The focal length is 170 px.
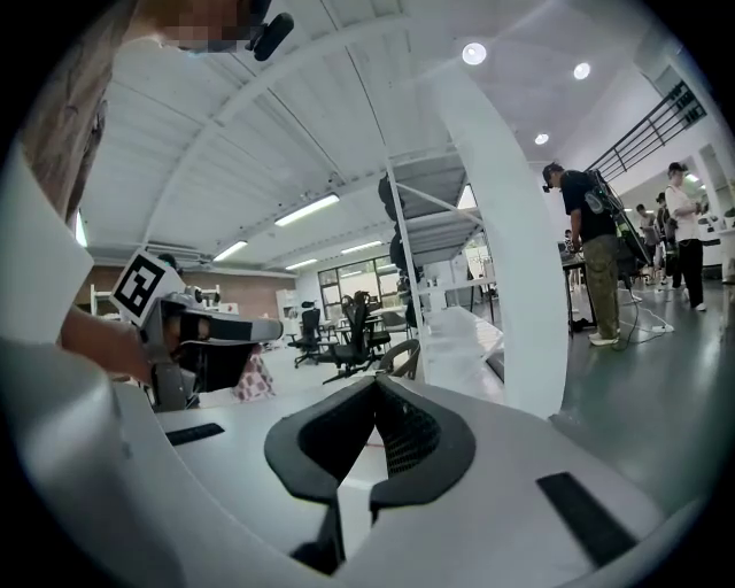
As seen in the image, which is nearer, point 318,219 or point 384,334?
point 384,334

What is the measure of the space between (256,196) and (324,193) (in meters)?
1.07

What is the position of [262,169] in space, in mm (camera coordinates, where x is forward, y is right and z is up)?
(1678, -1410, 1566)

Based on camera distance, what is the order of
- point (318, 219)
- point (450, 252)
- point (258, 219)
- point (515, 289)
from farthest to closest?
point (318, 219) > point (258, 219) > point (450, 252) > point (515, 289)

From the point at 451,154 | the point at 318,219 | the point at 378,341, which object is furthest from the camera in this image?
the point at 318,219

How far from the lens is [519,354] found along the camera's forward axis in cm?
58.9

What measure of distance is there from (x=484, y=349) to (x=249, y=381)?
175.9 centimetres

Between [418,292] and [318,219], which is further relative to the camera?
[318,219]

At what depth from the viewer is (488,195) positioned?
63.5 centimetres

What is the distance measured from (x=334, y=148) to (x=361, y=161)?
415 millimetres

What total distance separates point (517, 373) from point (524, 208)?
720mm

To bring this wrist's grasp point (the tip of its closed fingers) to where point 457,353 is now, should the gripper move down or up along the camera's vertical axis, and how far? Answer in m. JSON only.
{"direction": "down", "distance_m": 0.296}

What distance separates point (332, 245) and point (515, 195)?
4177mm

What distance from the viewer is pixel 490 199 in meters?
0.62

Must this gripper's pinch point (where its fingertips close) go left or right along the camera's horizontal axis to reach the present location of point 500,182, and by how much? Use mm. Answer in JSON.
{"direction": "right", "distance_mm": 551}

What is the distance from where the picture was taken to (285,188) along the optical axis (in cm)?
217.7

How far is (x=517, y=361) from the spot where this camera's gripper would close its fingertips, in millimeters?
845

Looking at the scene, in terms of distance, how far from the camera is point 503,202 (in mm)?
578

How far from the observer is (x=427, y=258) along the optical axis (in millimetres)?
2118

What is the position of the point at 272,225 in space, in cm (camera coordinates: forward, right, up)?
(286.1, -190.9, 127.7)

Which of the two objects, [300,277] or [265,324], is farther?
[300,277]

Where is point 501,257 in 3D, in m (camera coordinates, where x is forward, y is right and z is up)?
(0.664, 0.567, 0.160)

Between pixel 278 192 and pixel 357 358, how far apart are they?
102.54 inches

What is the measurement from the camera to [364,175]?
2250 mm

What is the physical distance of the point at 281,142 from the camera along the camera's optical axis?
1.40m

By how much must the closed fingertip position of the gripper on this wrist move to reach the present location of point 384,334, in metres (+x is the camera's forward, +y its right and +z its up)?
(2.333, 0.149, -0.541)

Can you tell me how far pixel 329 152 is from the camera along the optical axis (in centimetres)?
170.8
